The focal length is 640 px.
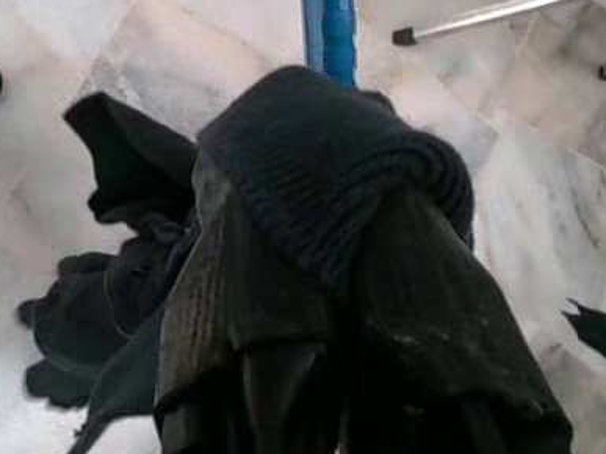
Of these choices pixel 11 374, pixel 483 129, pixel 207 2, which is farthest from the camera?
pixel 483 129

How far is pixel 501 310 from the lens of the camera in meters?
0.076

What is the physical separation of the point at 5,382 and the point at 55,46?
16.77 inches

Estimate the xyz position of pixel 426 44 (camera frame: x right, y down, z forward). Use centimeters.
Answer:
(19.5, -29.1, 101.8)

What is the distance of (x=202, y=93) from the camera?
0.856m

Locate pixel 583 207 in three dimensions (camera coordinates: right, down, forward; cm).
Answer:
(46.2, -3.5, 111.1)

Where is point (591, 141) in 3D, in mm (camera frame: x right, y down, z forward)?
(488, -148, 1135)

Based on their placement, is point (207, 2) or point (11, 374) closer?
point (11, 374)

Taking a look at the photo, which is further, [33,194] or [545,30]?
[545,30]

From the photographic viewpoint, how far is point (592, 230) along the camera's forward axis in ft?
3.650

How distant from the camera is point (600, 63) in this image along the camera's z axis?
1.165 metres

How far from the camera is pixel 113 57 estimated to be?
81.2 centimetres

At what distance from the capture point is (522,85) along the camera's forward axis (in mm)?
1087

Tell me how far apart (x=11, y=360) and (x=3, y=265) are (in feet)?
0.376

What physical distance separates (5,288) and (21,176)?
13.9cm

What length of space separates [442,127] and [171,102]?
0.431 metres

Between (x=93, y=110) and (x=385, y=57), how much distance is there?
2.514 feet

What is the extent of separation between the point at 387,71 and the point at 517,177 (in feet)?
0.912

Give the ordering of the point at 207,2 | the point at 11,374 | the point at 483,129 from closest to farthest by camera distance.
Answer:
the point at 11,374 < the point at 207,2 < the point at 483,129

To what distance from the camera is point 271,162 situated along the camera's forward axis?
0.234 feet

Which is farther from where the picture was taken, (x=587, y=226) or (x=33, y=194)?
(x=587, y=226)

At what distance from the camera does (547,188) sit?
3.555 feet

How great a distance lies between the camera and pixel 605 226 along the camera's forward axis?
3.692 feet
